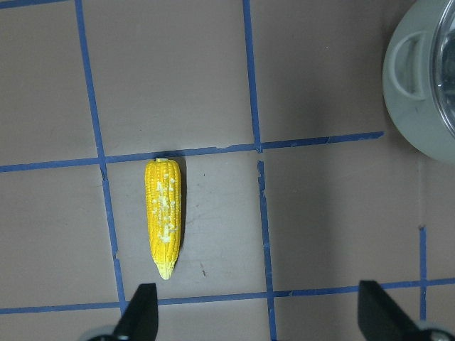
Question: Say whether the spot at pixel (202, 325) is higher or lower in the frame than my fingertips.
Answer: lower

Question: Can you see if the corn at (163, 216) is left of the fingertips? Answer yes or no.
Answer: yes

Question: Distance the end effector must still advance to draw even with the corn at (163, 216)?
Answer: 12 inches

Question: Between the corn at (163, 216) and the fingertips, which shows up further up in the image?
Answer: the corn at (163, 216)

